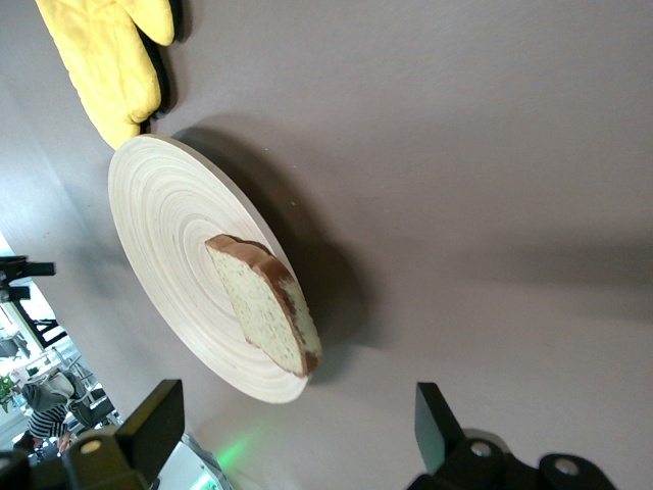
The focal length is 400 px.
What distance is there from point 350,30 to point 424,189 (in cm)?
10.1

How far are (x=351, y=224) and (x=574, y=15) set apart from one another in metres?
0.172

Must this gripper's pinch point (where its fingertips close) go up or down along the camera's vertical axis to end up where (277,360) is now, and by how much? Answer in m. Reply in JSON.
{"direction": "down", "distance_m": 0.037}

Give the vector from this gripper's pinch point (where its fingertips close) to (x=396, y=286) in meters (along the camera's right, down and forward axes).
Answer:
(0.060, -0.031, 0.125)

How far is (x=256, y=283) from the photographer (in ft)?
0.938

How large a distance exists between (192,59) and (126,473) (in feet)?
1.012

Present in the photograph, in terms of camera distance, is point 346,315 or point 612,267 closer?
point 612,267

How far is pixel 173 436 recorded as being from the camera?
140 millimetres

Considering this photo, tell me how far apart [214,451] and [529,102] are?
83.6cm

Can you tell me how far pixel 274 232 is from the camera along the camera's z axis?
0.345m

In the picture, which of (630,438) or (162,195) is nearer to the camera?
(630,438)

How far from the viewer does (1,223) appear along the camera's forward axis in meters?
1.105

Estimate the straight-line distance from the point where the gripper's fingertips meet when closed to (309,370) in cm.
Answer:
13.1

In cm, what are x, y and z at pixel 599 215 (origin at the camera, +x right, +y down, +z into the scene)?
(12.9, -1.5, 18.7)

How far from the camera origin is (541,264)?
215 mm

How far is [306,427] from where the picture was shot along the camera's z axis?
1.570 ft

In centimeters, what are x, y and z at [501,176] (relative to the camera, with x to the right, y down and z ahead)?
(9.1, -3.7, 20.7)

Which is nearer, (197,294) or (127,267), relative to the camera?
(197,294)

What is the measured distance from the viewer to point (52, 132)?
0.572m

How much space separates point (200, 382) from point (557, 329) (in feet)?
1.879

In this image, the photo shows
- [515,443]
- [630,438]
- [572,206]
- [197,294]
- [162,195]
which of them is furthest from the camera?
[197,294]

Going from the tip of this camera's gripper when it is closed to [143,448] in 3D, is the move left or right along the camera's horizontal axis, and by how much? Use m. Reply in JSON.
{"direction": "left", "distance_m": 0.045}

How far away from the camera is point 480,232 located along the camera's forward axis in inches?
9.01

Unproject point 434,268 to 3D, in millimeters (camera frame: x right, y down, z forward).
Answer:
(69, 15, 260)

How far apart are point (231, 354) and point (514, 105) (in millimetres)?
386

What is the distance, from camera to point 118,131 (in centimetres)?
38.7

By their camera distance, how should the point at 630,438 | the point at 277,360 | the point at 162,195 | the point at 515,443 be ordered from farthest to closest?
the point at 162,195
the point at 277,360
the point at 515,443
the point at 630,438
